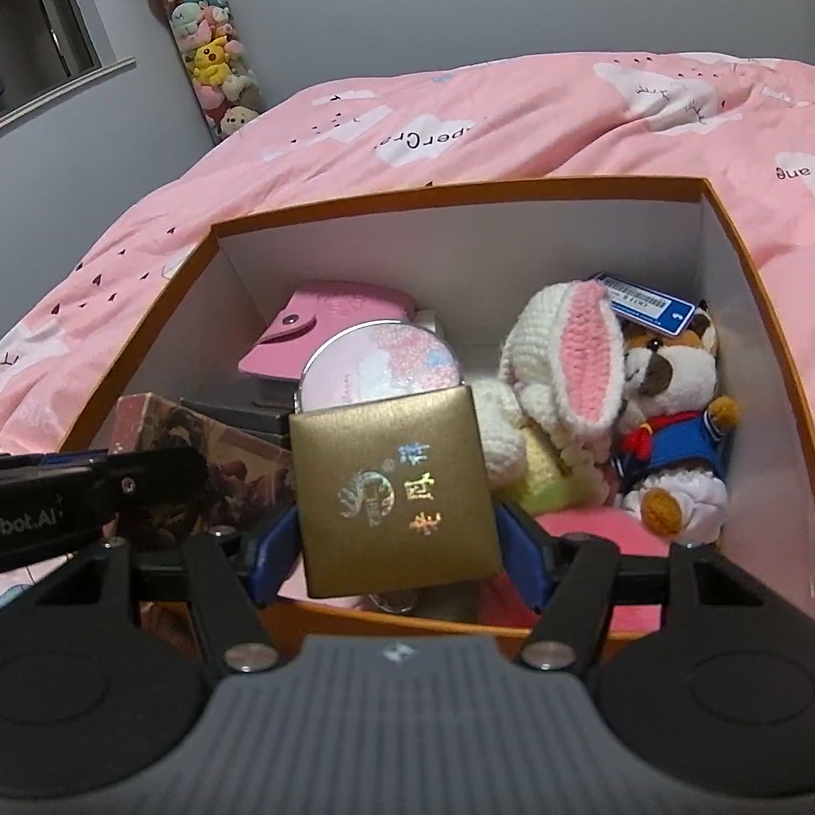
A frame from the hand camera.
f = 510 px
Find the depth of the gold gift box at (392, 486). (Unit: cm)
The camera is 13.5 centimetres from the gold gift box at (392, 486).
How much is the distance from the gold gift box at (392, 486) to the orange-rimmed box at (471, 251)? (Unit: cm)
That's roughly 18.1 centimetres.
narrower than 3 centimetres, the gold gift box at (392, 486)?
No.
